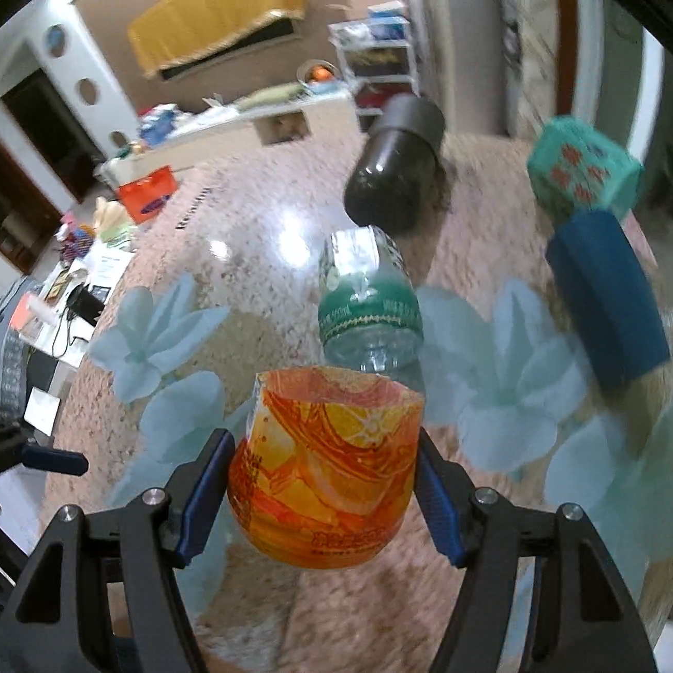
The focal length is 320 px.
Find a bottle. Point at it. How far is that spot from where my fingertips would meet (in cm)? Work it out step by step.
Where the fingertips would meet: pixel (323, 438), depth ≈ 12.9 cm
Bottle: pixel (368, 309), depth ≈ 16.7 cm
Forward = object depth − fingertip depth = 16.7 − 12.9 = 3.8 cm
Right of the fingertips ≈ 2.4 cm
Down from the fingertips ≈ -5.9 cm
Straight-line distance = √(forward² + right² + down²) = √(3.8² + 2.4² + (-5.9)²) = 7.4 cm
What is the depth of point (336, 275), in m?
0.187
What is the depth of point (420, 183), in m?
0.230
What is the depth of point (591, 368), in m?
0.173
